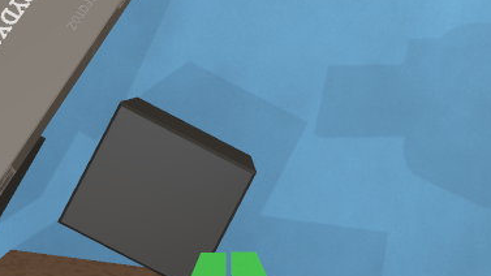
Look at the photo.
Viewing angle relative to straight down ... 6°
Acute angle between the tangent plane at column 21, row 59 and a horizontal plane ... 20°
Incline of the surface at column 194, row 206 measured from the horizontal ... 0°
